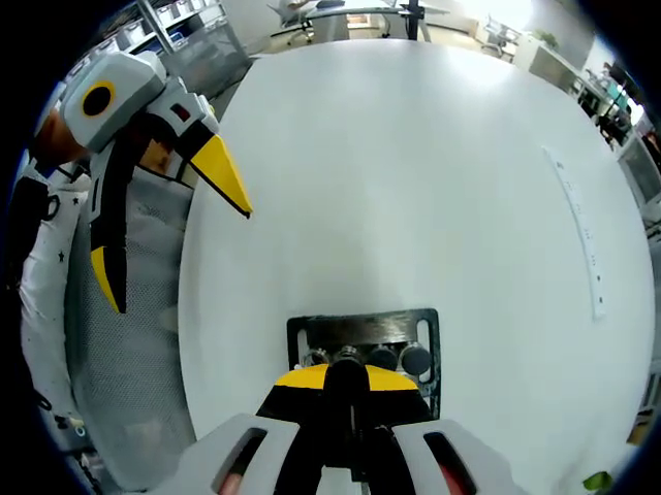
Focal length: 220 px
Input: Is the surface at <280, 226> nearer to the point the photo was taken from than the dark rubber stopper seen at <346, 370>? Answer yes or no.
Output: No
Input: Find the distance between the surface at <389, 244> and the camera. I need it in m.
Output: Approximately 0.209 metres
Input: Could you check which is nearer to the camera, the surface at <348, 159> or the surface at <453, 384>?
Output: The surface at <453, 384>
